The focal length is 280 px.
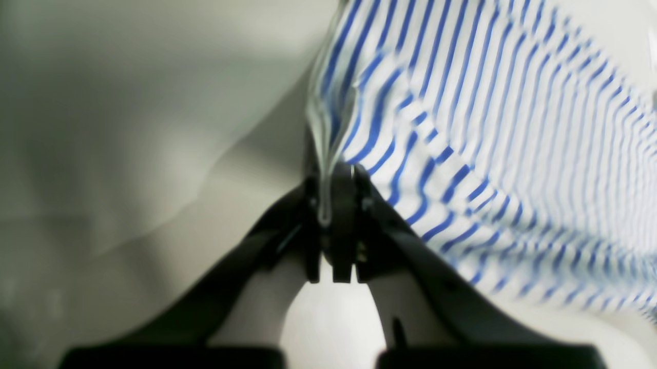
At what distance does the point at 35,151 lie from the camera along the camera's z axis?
159mm

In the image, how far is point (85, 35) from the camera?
172 millimetres

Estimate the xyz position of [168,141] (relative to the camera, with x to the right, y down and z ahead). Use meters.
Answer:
(-0.106, -0.030, 0.178)

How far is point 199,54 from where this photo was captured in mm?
190

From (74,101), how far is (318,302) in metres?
0.198

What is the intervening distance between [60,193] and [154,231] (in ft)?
0.183

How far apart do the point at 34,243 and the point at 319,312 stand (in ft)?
0.564

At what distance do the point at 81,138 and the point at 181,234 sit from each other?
0.270 feet

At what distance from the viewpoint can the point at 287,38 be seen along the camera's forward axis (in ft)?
0.674

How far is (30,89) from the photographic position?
16.1 cm

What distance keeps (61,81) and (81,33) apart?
3.4 centimetres

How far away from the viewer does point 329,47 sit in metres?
0.209

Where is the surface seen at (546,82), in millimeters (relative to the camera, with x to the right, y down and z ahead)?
(224, -112, 292)

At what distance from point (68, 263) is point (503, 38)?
386 millimetres

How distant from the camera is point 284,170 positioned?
0.193m

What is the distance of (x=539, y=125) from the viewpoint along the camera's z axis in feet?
0.933

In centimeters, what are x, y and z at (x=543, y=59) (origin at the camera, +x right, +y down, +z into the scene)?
(22.1, -13.5, 29.1)

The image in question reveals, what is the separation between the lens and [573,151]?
0.984 ft
